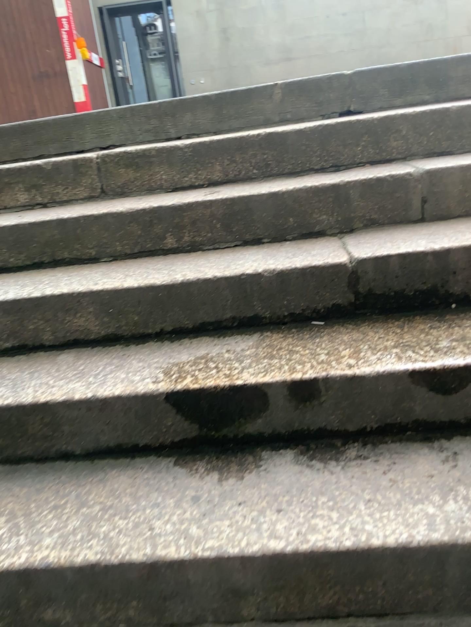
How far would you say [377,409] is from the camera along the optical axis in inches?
47.4

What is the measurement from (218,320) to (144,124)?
3.68ft

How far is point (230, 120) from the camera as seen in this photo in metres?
2.18

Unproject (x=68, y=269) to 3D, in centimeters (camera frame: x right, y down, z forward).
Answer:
(-55, -12, 173)

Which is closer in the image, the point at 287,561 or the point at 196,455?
the point at 287,561

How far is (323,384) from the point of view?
1.18m

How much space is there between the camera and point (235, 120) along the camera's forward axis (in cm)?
217

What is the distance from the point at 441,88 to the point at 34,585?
2.11 meters

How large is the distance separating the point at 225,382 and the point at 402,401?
0.41m

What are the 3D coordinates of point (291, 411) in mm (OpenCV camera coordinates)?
(136, 248, 1226)

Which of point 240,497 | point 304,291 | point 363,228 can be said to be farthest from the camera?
point 363,228

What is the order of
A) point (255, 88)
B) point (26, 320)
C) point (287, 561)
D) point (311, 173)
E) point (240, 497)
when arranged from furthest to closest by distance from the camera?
point (255, 88), point (311, 173), point (26, 320), point (240, 497), point (287, 561)

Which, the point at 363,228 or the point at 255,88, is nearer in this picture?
the point at 363,228

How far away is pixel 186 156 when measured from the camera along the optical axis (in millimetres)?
1952

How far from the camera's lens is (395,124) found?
1866mm

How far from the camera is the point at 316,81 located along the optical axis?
2154mm

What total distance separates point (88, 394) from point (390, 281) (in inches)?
33.6

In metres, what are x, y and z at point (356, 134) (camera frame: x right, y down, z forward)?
(0.44, -0.63, 1.89)

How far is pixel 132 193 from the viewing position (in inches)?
77.9

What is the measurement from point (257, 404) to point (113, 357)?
449 millimetres

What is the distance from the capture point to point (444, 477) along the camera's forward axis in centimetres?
106

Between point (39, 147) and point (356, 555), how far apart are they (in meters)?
2.03

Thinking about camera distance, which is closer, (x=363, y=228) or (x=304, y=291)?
(x=304, y=291)
